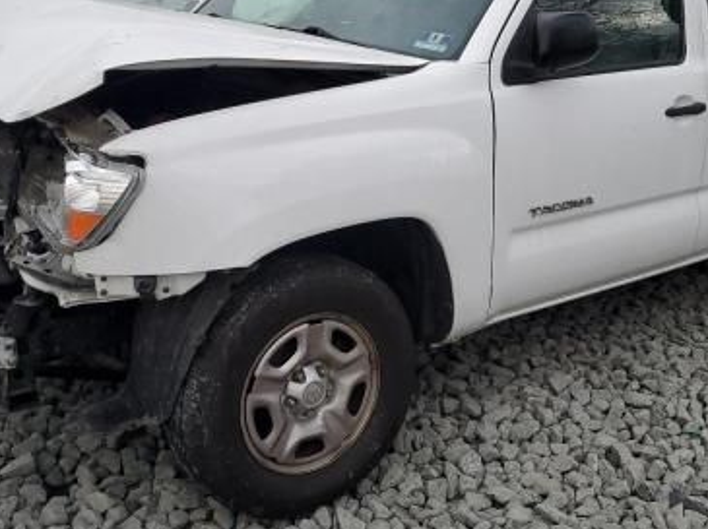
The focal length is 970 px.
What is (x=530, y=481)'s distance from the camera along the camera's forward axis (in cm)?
331

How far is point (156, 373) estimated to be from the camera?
2.80 m

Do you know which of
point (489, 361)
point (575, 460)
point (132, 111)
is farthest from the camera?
point (489, 361)

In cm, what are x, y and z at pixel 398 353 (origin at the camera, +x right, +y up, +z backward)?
(14, -28, -309)

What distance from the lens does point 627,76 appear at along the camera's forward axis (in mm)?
3512

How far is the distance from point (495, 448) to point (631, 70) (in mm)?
1482

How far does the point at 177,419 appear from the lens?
2777 mm

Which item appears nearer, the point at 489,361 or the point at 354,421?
the point at 354,421

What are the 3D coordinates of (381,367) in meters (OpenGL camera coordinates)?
(0.09, -0.32, -3.07)

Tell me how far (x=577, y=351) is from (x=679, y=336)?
1.90 feet

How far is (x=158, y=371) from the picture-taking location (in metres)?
2.80

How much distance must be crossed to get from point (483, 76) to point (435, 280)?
2.22 feet

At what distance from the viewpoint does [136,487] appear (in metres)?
3.22

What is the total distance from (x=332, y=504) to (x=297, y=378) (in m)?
0.47

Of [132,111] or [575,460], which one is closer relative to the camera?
[132,111]

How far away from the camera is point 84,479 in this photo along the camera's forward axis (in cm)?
323

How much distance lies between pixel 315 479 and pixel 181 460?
0.43 m

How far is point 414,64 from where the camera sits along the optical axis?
302 cm

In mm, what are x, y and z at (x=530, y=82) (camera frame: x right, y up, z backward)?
(587, 606, -3177)

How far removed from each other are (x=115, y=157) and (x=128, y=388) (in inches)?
29.9

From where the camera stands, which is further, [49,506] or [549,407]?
[549,407]

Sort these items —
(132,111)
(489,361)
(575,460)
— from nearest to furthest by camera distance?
(132,111)
(575,460)
(489,361)

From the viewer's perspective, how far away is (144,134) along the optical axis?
254 cm
